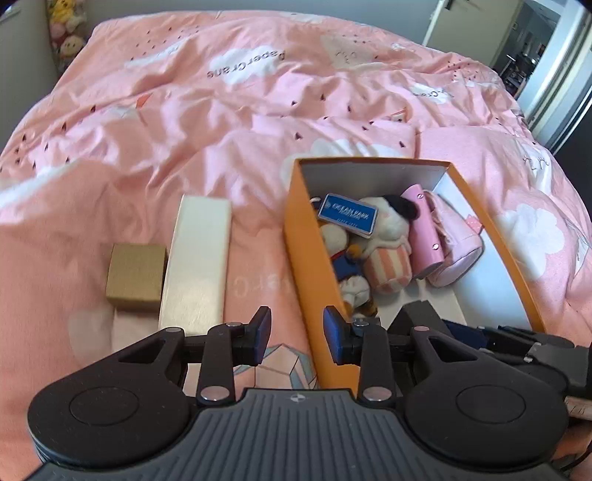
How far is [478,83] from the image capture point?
0.72 metres

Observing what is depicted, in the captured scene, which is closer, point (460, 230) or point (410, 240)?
point (460, 230)

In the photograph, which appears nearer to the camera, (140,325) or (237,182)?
(140,325)

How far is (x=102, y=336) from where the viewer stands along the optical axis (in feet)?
0.67

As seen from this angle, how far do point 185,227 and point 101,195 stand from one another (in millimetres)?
112

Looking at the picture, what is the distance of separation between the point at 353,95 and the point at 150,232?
44.9 centimetres

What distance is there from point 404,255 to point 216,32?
61.7 cm

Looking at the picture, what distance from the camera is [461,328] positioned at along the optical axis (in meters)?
0.21

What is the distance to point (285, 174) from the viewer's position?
0.35 metres

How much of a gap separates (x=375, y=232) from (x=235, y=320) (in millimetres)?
171

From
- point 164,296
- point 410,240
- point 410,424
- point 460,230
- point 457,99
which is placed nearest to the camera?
point 410,424

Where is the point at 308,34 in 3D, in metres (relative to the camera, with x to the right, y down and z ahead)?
(0.028, -0.547, 0.554)

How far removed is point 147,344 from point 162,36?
3.048ft

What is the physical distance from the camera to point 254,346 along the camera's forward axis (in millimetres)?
100

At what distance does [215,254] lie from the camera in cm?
26.7

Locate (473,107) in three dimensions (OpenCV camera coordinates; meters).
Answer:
(0.545, -0.436, 0.652)

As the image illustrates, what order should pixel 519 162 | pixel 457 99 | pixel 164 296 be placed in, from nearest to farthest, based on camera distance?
1. pixel 164 296
2. pixel 519 162
3. pixel 457 99

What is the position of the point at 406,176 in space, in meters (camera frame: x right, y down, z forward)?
(0.133, -0.088, 0.313)

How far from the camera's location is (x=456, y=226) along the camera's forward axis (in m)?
0.28

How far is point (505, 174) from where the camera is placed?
351mm

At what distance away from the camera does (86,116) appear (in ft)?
1.12

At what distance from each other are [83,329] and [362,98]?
581 millimetres

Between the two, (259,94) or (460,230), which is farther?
(259,94)
